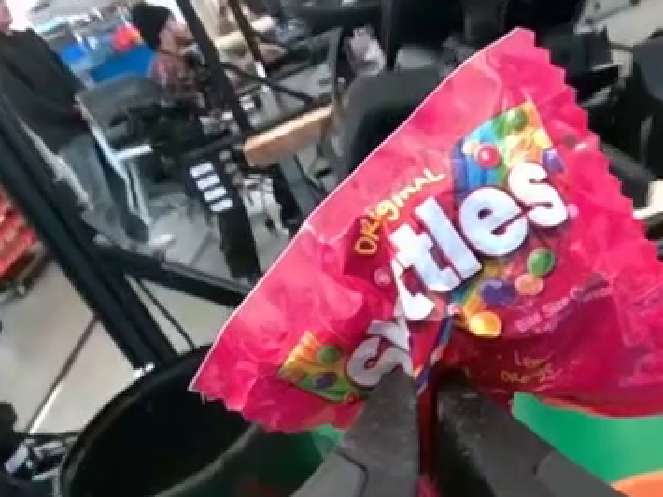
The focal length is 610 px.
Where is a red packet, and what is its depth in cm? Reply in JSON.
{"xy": [469, 262], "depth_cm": 10.1}
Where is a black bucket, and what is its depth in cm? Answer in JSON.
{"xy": [170, 464], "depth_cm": 50.5}
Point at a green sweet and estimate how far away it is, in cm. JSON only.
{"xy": [540, 262], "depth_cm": 10.1}
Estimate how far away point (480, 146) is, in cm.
10.4
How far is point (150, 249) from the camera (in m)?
0.541
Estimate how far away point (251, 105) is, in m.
2.041
